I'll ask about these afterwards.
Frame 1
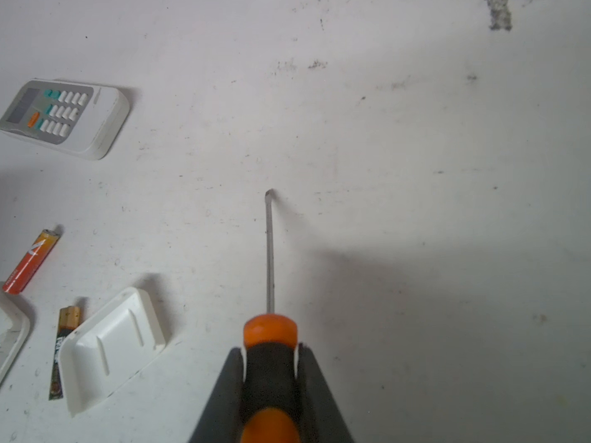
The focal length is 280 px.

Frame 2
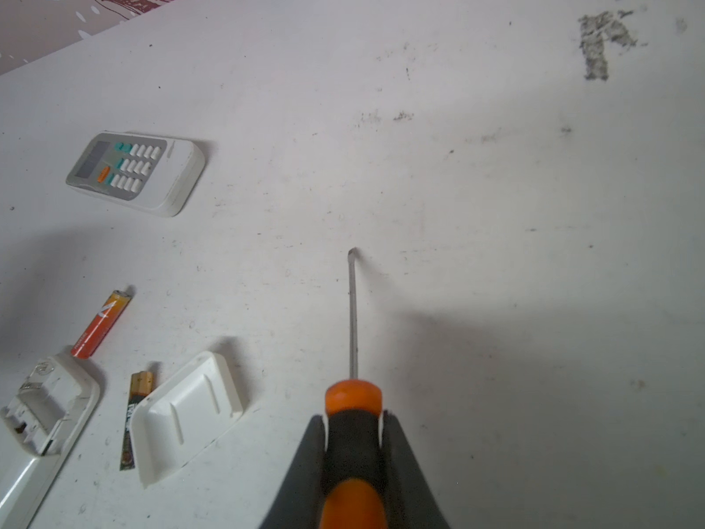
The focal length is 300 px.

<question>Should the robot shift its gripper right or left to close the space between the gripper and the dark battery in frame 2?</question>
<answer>left</answer>
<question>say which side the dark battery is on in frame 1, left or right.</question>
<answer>left</answer>
